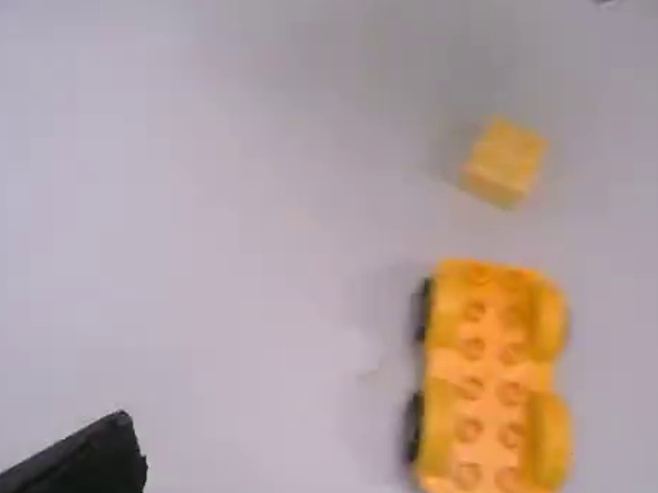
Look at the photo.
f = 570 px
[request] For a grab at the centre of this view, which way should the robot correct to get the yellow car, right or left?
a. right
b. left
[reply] a
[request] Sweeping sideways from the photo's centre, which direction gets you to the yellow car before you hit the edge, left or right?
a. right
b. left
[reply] a
